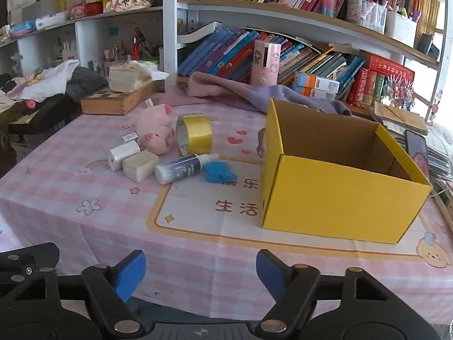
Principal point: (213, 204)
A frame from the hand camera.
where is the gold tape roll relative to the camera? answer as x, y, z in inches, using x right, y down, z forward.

(-0.4, -4.4, 16.3)

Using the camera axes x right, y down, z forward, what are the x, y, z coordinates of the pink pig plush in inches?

(-3.3, -4.7, 17.8)

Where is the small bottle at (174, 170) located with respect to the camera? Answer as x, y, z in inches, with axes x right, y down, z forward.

(-1.7, -1.6, 15.6)

